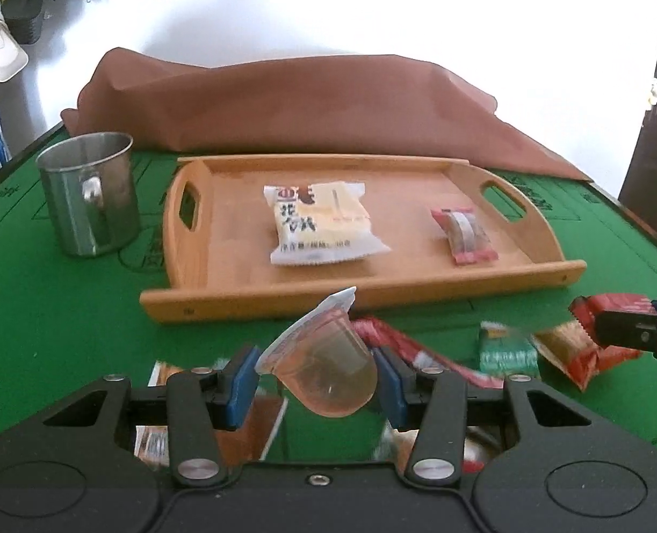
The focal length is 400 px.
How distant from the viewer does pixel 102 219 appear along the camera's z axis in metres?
0.292

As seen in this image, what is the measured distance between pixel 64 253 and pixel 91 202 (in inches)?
3.35

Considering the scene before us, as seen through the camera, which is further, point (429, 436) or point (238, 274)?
point (238, 274)

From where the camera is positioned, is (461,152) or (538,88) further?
(538,88)

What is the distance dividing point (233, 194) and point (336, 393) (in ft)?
1.017

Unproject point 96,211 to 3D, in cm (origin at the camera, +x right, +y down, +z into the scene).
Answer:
(-18.4, -4.3, 27.9)

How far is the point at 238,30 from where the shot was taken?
85.1cm

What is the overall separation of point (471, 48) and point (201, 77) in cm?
79.6

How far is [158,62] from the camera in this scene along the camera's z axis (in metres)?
0.573

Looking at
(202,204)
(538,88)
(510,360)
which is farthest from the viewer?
(538,88)

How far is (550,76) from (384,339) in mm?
1168

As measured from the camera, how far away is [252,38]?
87.0 centimetres

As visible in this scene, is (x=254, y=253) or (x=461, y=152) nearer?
(x=254, y=253)

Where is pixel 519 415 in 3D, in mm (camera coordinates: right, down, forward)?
(41, 32, 75)

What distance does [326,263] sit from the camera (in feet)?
1.063

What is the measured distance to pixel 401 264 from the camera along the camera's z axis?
33.4 centimetres

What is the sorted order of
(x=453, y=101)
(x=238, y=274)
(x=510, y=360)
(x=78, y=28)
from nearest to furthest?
(x=510, y=360), (x=238, y=274), (x=453, y=101), (x=78, y=28)

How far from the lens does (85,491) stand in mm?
48

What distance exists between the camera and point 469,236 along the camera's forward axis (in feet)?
1.120

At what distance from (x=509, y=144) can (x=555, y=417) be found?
1.981 ft

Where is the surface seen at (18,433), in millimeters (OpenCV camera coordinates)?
(-61, 34, 57)

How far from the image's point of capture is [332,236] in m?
0.302

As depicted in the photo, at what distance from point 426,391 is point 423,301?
20.1 centimetres
